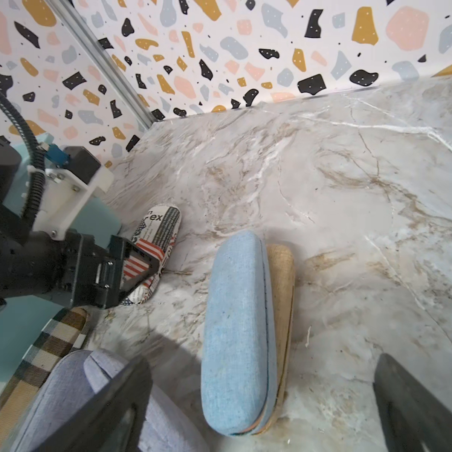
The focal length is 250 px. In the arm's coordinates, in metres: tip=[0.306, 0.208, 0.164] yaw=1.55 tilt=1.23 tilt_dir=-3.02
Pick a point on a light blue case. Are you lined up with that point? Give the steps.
Light blue case: pixel (239, 333)
Going straight down, the gripper lands at: (335, 424)
Error right in the image ≈ -0.052 m
Error up in the image ≈ 0.048 m
Image right, in the arm's axes = (cos(yaw), sin(yaw)) = (cos(1.55), sin(1.55)) = (0.021, 1.000)
Image up, in the arm's axes = (-sin(yaw), cos(yaw)) = (-1.000, 0.021)
Move = error right * image right + error up * image up = -0.052 * (0.021, 1.000) + 0.048 * (-1.000, 0.021) = (-0.049, -0.051) m
New position = tip + move = (0.306, 0.208) + (-0.049, -0.051) = (0.257, 0.157) m
Distance to move = sqrt((-0.049)^2 + (-0.051)^2) = 0.071 m
Lined up (within 0.02 m)? 0.071 >= 0.02, so no
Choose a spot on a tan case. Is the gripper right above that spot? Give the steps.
Tan case: pixel (282, 282)
Going straight down, the gripper lands at: (335, 424)
Error right in the image ≈ -0.027 m
Error up in the image ≈ 0.102 m
Image right, in the arm's axes = (cos(yaw), sin(yaw)) = (cos(1.55), sin(1.55)) = (0.021, 1.000)
Image up, in the arm's axes = (-sin(yaw), cos(yaw)) = (-1.000, 0.021)
Move = error right * image right + error up * image up = -0.027 * (0.021, 1.000) + 0.102 * (-1.000, 0.021) = (-0.103, -0.025) m
New position = tip + move = (0.306, 0.208) + (-0.103, -0.025) = (0.203, 0.183) m
Distance to move = sqrt((-0.103)^2 + (-0.025)^2) = 0.106 m
Lined up (within 0.02 m)? 0.106 >= 0.02, so no
